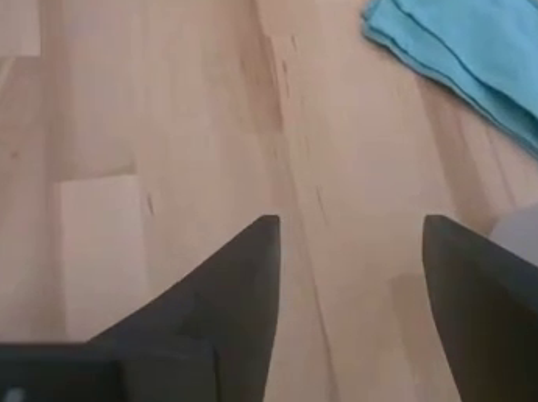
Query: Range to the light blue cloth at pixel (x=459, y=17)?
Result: 40.3 cm
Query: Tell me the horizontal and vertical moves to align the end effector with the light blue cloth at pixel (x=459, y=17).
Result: Right 10.7 cm; up 0.9 cm
